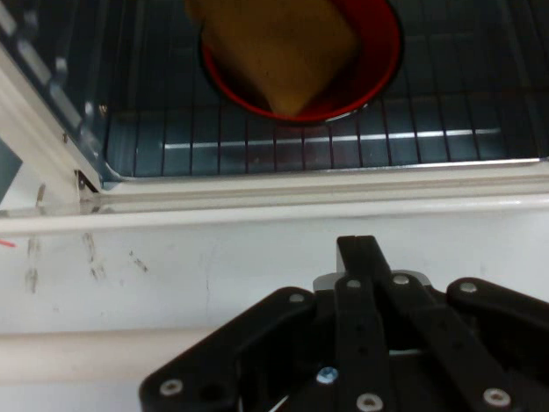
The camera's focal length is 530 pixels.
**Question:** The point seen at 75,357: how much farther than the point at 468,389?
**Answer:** ~310 millimetres.

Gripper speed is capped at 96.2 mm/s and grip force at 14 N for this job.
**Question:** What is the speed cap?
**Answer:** 96.2 mm/s

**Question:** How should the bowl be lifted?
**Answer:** Grip the rim and keep it level

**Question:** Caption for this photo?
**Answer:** Gripper facing an open toaster oven

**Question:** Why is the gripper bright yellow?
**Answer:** The gripper isn't yellow; it is black.

